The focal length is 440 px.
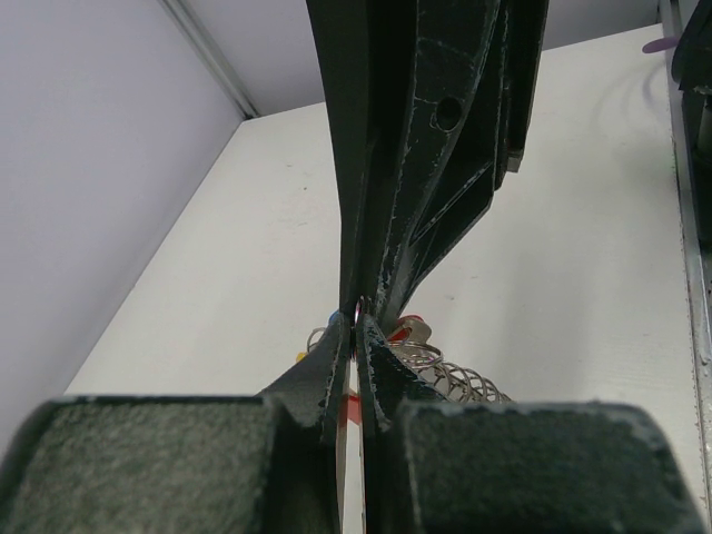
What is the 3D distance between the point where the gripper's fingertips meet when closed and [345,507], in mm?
262

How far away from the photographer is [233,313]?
0.543 metres

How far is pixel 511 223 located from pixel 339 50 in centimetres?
35.4

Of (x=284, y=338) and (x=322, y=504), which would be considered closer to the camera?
(x=322, y=504)

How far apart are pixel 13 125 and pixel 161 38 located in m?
0.302

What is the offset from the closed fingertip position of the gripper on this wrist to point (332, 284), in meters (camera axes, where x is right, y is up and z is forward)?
(-0.028, 0.003, 0.351)

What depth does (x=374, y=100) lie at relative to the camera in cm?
13.3

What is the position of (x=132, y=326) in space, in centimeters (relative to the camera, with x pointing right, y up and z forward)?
(-31.7, -7.8, 61.5)

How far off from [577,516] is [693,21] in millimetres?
415

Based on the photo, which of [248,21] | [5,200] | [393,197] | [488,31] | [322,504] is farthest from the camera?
[248,21]

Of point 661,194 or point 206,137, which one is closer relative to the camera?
point 661,194

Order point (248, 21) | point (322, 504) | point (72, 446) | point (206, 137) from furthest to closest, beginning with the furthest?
point (206, 137)
point (248, 21)
point (322, 504)
point (72, 446)

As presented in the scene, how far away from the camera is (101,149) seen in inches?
25.96

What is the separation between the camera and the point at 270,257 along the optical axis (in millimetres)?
575

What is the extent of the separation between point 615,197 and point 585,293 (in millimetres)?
111

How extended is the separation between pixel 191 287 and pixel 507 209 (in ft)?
1.405

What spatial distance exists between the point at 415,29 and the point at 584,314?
1.018 feet

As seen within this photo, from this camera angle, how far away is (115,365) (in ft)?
1.904

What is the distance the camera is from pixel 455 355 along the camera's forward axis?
38.4 centimetres

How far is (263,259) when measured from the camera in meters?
0.581

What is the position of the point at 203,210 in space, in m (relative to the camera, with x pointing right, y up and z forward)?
(-0.257, 0.101, 0.728)

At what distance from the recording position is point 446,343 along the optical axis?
395mm

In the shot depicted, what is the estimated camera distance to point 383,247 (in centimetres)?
14.7

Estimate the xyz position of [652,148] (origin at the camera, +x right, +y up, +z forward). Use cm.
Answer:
(29.2, 12.1, 42.5)

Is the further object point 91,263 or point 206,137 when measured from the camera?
point 206,137

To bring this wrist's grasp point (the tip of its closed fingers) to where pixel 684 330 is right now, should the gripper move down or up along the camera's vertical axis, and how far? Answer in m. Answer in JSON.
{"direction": "down", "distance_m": 0.026}

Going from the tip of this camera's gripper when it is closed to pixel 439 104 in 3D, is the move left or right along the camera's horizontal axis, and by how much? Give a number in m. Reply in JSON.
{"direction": "right", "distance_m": 0.024}
